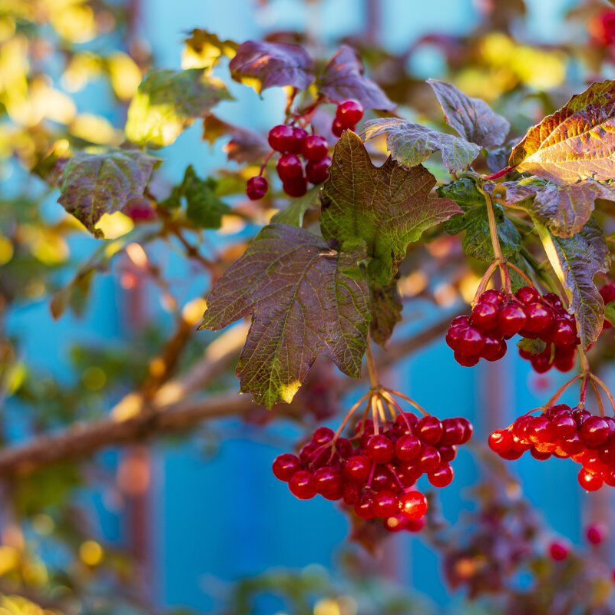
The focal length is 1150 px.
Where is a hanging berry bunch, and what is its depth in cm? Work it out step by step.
Pixel: (377, 460)
Endpoints: (279, 478), (471, 436)
Size in the image = sqrt((471 - 279)^2 + (478 - 436)^2) = 197 px
Actual size ≈ 6.8 cm
Distance = focal length * actual size / size in the image = 1150 * 6.8 / 197 = 39.7 cm
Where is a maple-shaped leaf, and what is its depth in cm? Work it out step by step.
Pixel: (292, 309)
Endpoints: (257, 402), (320, 238)
Size in the image = sqrt((320 - 257)^2 + (402 - 238)^2) = 176 px
Actual size ≈ 5.8 cm
Distance = focal length * actual size / size in the image = 1150 * 5.8 / 176 = 37.9 cm
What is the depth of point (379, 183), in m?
0.38
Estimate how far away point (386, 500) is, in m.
0.39
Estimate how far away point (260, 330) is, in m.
0.38
